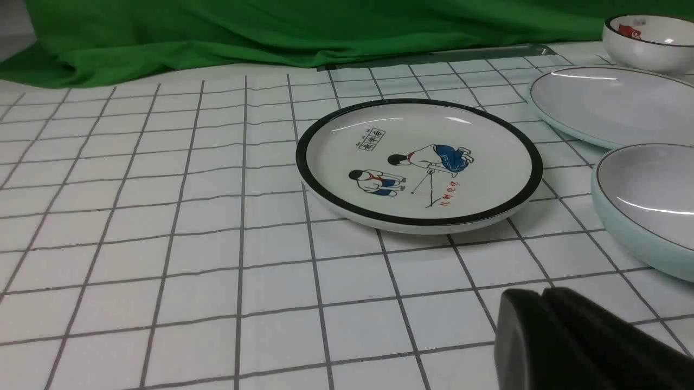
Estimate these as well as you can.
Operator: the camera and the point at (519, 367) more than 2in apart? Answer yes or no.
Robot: Yes.
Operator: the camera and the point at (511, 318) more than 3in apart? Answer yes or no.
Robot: Yes.
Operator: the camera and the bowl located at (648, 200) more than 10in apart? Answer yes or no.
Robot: Yes.
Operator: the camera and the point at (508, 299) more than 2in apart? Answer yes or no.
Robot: Yes.
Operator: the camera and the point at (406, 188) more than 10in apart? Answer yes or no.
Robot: Yes.
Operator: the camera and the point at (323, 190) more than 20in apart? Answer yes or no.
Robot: No.
